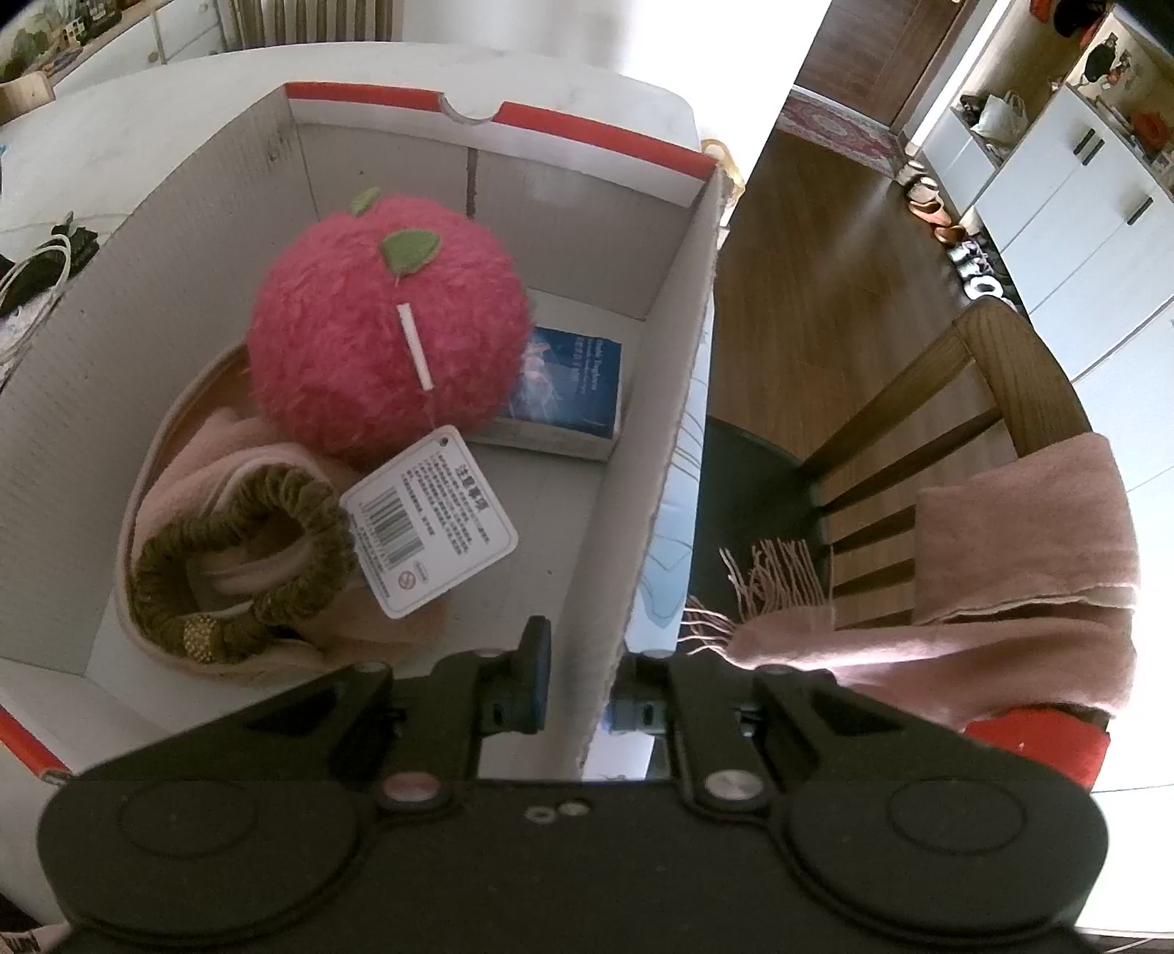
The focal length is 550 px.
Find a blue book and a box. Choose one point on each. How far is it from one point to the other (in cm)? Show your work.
Blue book: pixel (564, 402), depth ≈ 21.4 cm
Box: pixel (605, 216), depth ≈ 21.4 cm
Difference in the image plane ≈ 8.6 cm
Depth difference = 21.4 - 21.4 = 0.0 cm
Straight-line distance = √(difference in the image plane² + depth difference²) = √(8.6² + 0.0²) = 8.6 cm
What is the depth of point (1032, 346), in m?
0.327
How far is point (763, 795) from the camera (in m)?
0.053
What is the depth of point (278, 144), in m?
0.190
